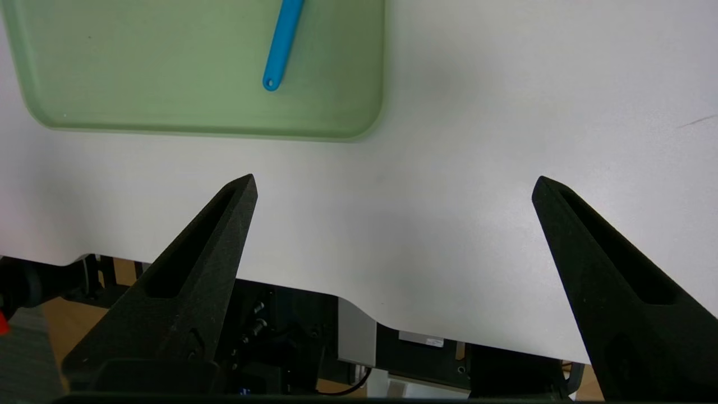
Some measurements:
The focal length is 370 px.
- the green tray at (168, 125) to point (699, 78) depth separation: 0.119 m
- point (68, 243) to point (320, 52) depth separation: 0.142 m
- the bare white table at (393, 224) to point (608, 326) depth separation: 0.226 m
